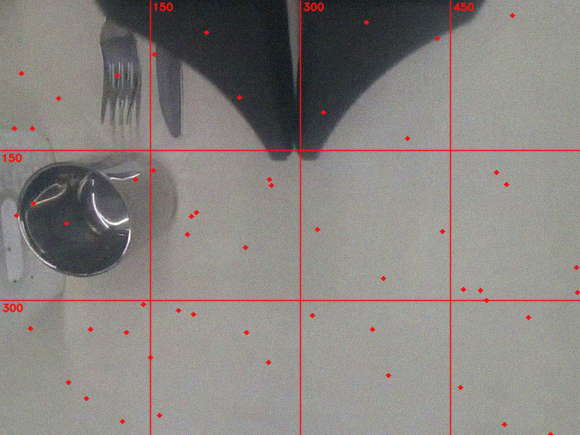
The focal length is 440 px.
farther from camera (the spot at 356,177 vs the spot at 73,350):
The spot at 73,350
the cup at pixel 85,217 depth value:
31.2 cm
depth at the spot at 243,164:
32.1 cm
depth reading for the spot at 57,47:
30.9 cm
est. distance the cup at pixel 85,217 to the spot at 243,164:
11.5 cm
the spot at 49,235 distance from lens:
27.6 cm
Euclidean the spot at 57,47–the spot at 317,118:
29.5 cm
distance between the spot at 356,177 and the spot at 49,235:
20.3 cm
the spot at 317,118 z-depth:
9.0 cm
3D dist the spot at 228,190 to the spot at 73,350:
19.6 cm
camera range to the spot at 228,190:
32.8 cm
